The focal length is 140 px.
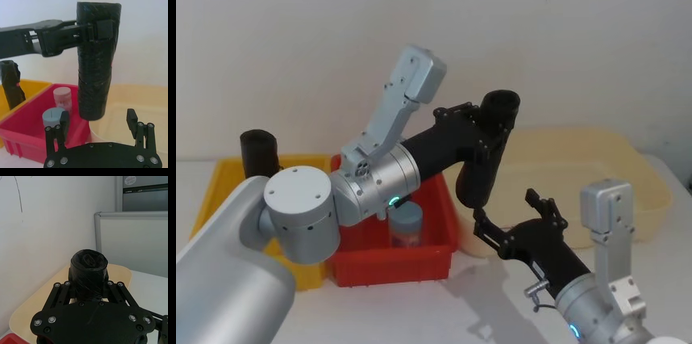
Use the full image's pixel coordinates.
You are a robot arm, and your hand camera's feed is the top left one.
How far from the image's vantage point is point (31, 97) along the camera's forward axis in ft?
1.295

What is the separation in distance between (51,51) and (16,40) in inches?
1.49

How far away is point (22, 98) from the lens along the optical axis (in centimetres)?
45.3

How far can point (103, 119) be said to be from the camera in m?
0.396

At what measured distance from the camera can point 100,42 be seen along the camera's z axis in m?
0.148

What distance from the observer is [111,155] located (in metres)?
0.103

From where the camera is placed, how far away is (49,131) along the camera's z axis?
14.5cm

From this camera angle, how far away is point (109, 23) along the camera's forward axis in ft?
0.452

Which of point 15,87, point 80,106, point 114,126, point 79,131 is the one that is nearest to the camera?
point 80,106

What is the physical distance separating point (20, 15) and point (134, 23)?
0.411 meters

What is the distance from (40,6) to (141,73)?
1.348 ft

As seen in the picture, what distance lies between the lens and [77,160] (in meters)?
0.101

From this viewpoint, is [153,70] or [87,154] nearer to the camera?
[87,154]

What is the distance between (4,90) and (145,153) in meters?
0.425

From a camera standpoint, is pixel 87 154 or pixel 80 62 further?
pixel 80 62

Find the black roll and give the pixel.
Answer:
[95, 80]

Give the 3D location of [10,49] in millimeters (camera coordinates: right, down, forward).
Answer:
(-70, -33, 134)

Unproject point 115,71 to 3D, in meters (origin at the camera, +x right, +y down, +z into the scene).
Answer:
(0.111, -0.043, 0.480)
